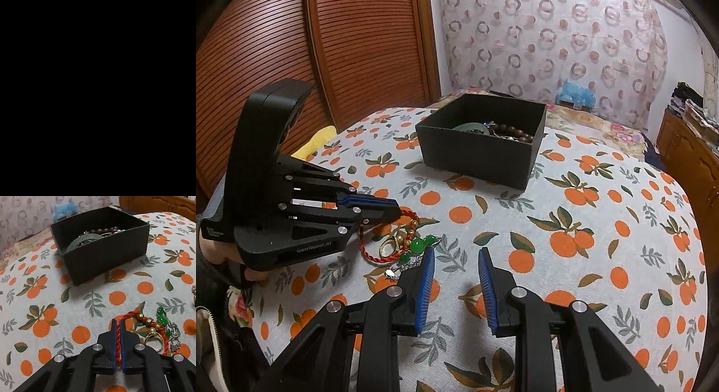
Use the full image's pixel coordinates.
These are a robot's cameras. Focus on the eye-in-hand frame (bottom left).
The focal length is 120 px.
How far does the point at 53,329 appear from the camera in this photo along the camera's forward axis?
5.53 inches

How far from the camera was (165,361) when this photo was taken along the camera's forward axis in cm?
6.4

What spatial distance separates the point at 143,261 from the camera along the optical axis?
0.181 metres

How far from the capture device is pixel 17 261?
0.254 metres

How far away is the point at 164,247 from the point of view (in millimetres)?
196

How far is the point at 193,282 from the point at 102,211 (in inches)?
8.66

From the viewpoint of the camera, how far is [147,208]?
129.8cm

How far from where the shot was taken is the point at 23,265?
234 millimetres

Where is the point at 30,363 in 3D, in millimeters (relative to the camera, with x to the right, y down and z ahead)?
(-87, 83, 118)

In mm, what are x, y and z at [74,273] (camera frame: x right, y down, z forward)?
(-30, -25, 153)

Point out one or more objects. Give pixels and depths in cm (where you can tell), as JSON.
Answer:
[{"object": "wooden cabinet", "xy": [179, 205], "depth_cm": 86.5}, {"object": "red braided cord bracelet", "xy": [118, 342]}, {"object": "black box", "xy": [102, 244], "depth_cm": 13.8}, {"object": "silver chain", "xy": [176, 337]}, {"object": "gold ring", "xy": [153, 339]}]

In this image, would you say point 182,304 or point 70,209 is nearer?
point 182,304

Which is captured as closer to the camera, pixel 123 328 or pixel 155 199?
pixel 123 328

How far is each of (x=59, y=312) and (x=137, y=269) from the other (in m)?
0.125

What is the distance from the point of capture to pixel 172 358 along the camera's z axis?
0.060 meters

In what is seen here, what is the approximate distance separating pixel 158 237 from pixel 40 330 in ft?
0.881

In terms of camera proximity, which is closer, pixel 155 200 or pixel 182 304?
pixel 182 304

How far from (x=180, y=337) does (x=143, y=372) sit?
3.03 inches
